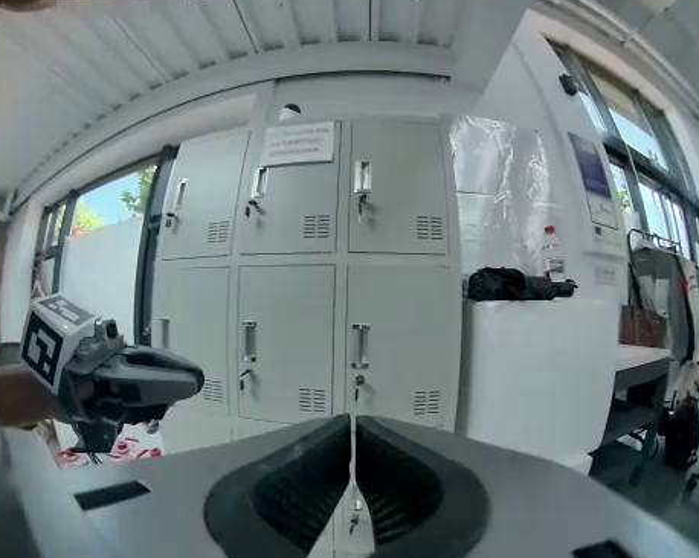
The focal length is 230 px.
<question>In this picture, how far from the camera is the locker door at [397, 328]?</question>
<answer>About 56.4cm from the camera.</answer>
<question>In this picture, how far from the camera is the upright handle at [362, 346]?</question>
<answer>About 56.1cm from the camera.</answer>
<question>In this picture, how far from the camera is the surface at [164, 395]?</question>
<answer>About 16.7cm from the camera.</answer>
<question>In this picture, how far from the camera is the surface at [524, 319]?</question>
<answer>About 49.5cm from the camera.</answer>
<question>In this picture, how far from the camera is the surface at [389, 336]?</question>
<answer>About 56.2cm from the camera.</answer>
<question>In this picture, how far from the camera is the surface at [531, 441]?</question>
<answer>About 45.2cm from the camera.</answer>
